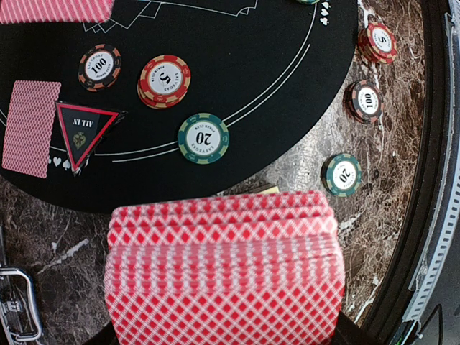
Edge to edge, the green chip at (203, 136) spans 3.9 centimeters.
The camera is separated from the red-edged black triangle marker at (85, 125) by 17.5 centimeters.
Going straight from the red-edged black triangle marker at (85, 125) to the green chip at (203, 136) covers 9.8 centimeters.
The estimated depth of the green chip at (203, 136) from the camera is 18.9 centimeters.
